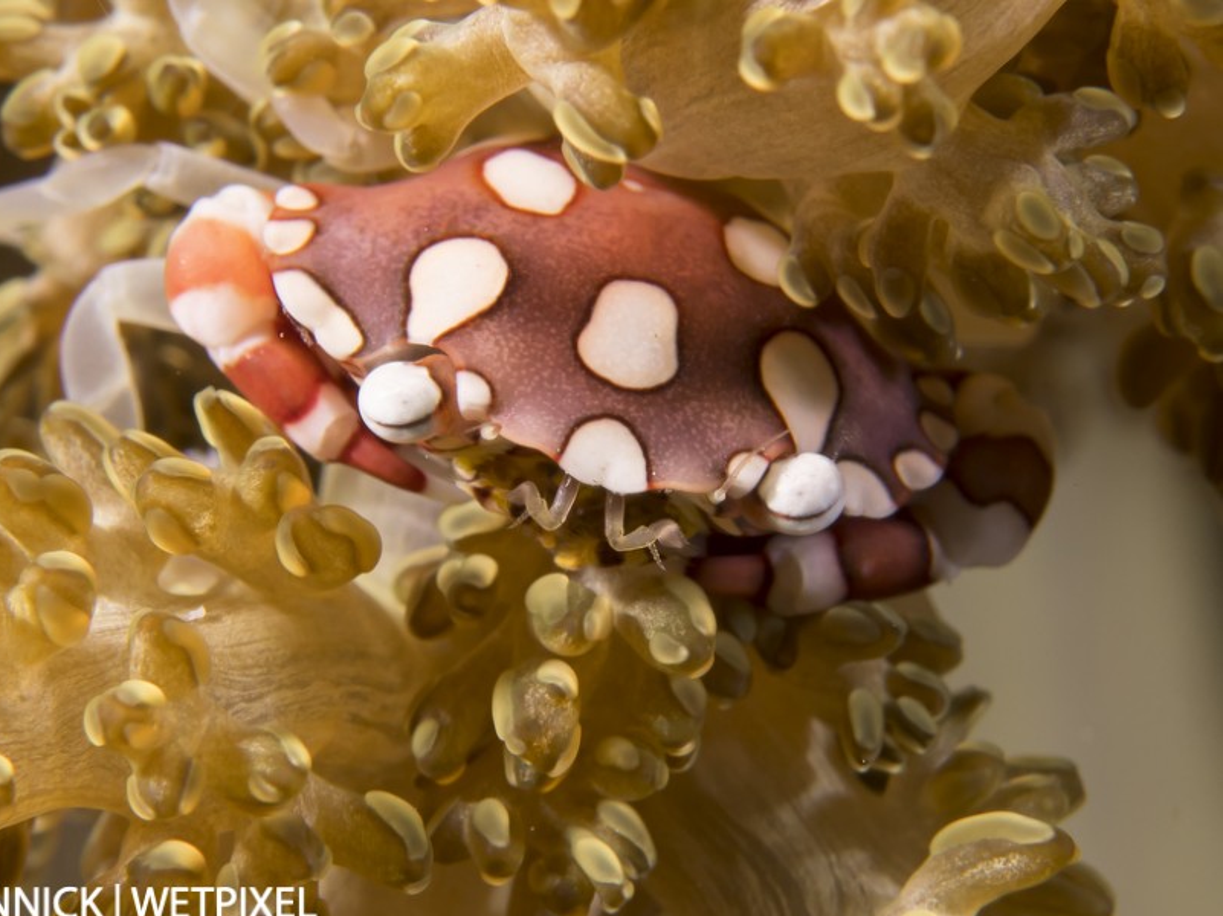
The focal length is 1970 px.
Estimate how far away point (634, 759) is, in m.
0.04
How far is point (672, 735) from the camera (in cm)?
4.3
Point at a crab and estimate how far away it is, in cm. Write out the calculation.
Position in the image: (606, 371)
Edge pixels: (173, 237), (1040, 512)
Span in pixels = sqrt((1040 - 173)^2 + (512 - 237)^2) = 910 px
Actual span: about 1.9 cm
Distance = focal length * actual span / span in pixels = 1970 * 1.9 / 910 = 4.1 cm
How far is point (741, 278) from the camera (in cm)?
4.2
